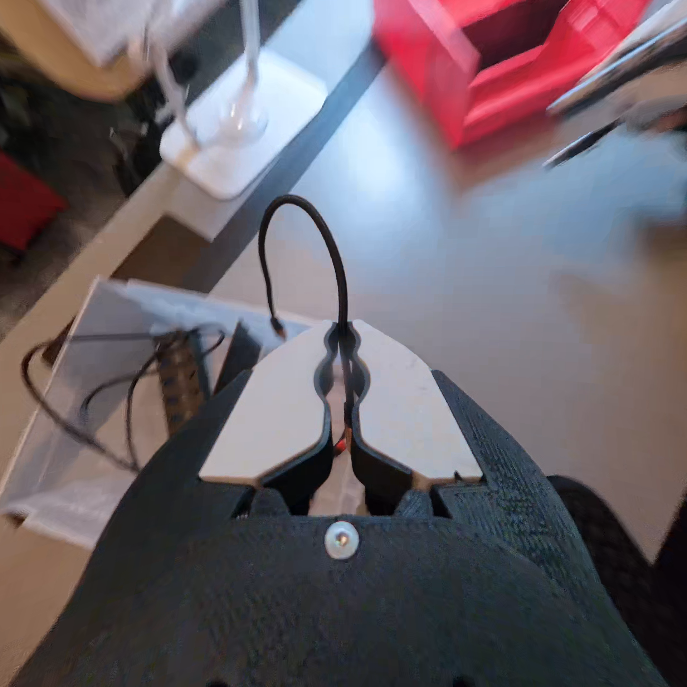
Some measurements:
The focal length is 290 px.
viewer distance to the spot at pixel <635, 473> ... 294 mm
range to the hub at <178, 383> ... 331 mm
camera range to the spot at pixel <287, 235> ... 389 mm
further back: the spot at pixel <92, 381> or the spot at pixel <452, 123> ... The spot at pixel <452, 123>
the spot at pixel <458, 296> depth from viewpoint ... 352 mm
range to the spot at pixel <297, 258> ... 381 mm
